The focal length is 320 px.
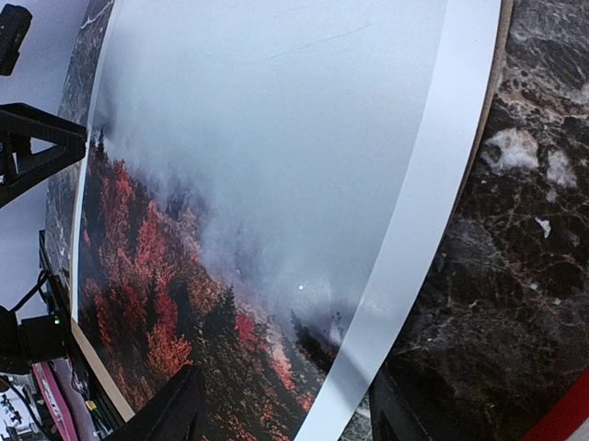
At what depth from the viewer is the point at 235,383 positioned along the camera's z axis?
0.439 ft

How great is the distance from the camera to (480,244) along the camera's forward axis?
76 mm

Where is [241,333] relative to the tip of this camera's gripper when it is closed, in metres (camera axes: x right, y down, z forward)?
(-0.019, -0.004, 0.035)

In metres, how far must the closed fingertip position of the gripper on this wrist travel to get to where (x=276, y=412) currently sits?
0.040

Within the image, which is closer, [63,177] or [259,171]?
[259,171]

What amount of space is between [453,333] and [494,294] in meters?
0.017

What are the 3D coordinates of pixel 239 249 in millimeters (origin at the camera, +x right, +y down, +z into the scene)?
(-19, 11, 126)

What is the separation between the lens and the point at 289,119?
109 millimetres

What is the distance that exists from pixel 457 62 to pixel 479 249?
0.174ft

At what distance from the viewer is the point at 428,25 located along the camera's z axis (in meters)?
0.076

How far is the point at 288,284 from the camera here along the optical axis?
0.112 meters

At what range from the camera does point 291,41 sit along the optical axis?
107mm

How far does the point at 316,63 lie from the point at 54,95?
448mm

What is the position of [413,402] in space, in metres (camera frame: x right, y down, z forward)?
(0.032, 0.046, 0.066)

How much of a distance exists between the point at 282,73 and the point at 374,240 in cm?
7.0

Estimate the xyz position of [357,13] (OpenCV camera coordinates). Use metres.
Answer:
(0.024, -0.071, 0.090)

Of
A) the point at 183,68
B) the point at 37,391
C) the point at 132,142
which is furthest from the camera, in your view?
the point at 37,391

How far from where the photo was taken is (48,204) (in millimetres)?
383

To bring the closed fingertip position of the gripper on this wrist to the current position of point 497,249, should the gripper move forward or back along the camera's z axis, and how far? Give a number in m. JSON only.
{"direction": "back", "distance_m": 0.020}

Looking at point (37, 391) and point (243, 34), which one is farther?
point (37, 391)

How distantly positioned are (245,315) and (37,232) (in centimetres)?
53.4

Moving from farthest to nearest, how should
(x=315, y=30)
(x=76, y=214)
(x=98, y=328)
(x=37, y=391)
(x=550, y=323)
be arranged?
(x=37, y=391), (x=76, y=214), (x=98, y=328), (x=315, y=30), (x=550, y=323)

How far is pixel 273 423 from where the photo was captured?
0.120 metres

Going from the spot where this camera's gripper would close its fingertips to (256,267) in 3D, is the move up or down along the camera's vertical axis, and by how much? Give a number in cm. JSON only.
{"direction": "up", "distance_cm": 3.4}

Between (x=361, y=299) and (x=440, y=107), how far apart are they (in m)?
0.062

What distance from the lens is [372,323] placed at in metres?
0.093

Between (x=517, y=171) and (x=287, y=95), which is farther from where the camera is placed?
(x=287, y=95)
